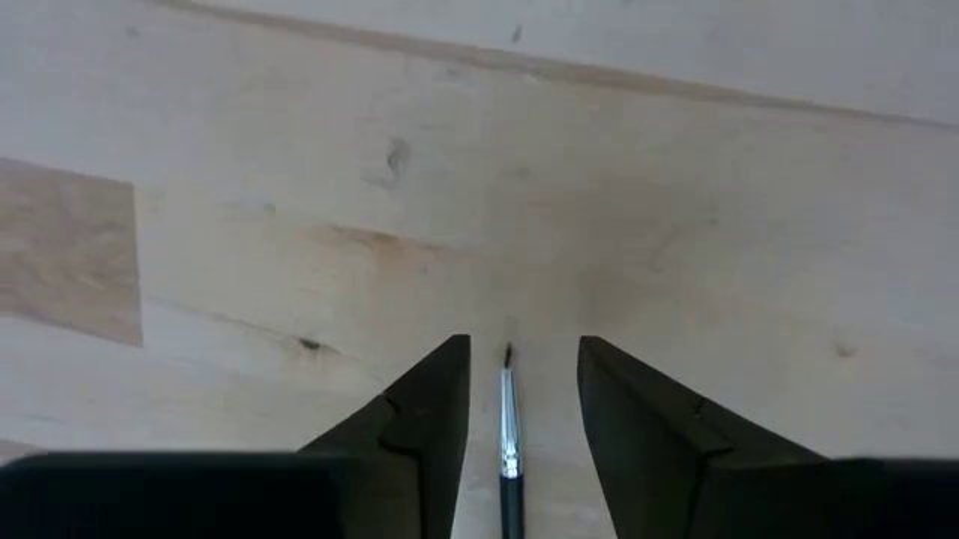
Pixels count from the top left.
**Question:** Is the dark-handled paintbrush at pixel (510, 448) positioned less than 20 mm from the arm's fingertips?
Options: No | Yes
**Answer:** No

